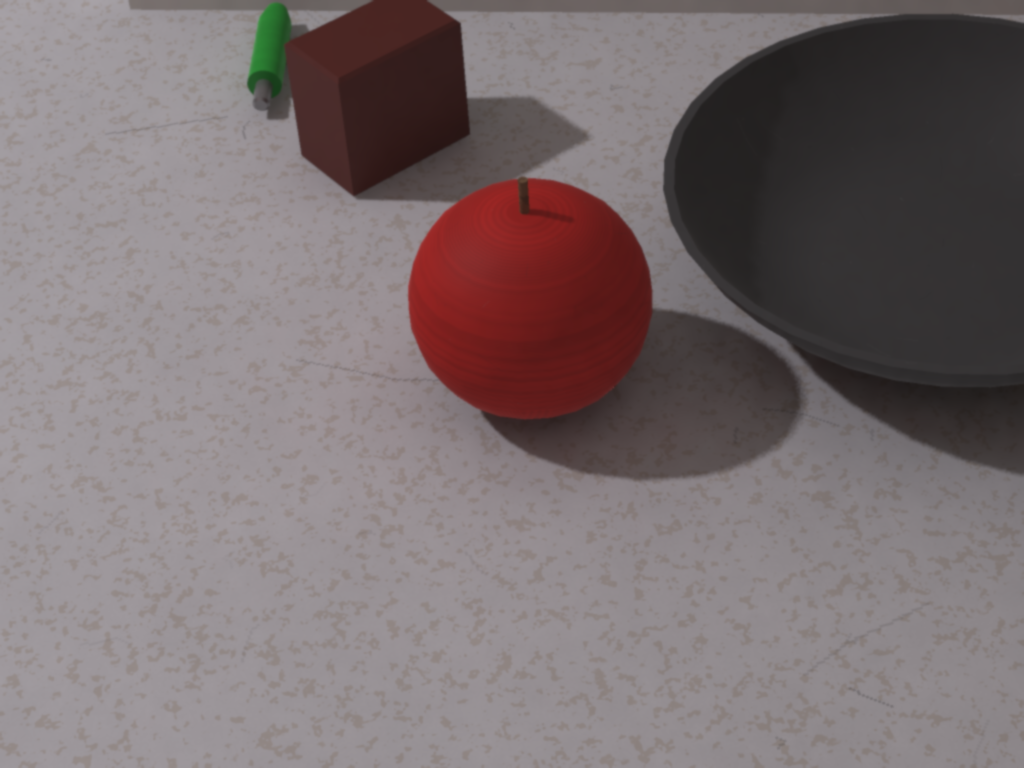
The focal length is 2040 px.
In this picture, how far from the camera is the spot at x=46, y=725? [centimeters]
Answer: 47.7
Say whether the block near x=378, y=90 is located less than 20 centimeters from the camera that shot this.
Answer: no
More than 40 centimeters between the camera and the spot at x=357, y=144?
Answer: yes
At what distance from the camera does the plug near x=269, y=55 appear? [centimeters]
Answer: 64.9
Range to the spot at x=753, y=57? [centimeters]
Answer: 59.7
